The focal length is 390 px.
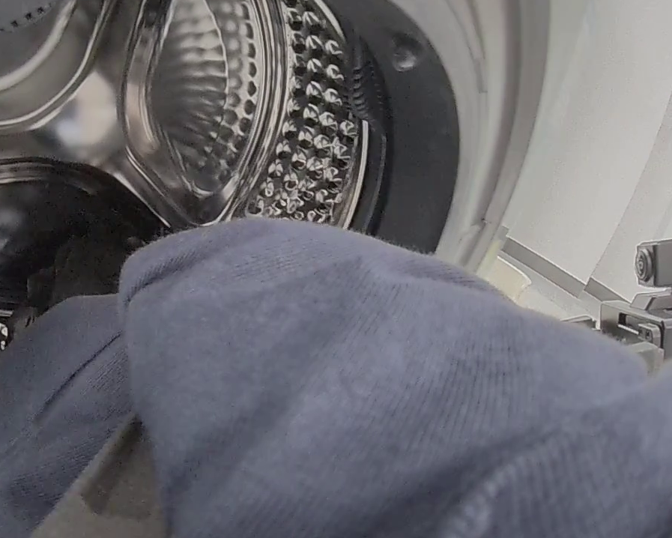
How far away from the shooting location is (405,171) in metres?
0.225

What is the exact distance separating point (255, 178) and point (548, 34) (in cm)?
37.8

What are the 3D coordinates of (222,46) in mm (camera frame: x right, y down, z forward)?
(-118, -248, 373)

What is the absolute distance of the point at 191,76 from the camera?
1.194ft

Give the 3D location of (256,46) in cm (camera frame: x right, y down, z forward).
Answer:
(-8.2, -25.8, 39.9)

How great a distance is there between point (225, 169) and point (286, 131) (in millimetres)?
95

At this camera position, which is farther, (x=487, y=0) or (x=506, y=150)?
(x=506, y=150)

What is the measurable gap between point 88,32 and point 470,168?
1.005ft

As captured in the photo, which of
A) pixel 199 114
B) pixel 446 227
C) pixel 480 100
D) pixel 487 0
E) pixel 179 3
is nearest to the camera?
pixel 487 0

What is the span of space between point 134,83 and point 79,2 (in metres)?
0.094

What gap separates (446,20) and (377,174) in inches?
5.59

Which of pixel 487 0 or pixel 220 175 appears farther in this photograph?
pixel 220 175

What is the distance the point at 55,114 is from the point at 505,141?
351 millimetres

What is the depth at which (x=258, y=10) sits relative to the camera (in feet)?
1.204

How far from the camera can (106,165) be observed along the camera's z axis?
0.326 metres

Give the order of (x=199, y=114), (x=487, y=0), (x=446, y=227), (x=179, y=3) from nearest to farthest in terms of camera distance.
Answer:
1. (x=487, y=0)
2. (x=446, y=227)
3. (x=179, y=3)
4. (x=199, y=114)

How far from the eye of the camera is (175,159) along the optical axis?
0.406 m

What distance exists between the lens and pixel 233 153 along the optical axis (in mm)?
472

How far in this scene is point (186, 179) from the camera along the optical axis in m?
0.436

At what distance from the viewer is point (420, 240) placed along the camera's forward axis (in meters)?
0.248

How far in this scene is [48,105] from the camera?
24.5 cm

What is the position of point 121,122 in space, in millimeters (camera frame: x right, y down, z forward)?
(-198, -134, 308)

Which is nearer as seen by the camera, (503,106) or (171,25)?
(503,106)
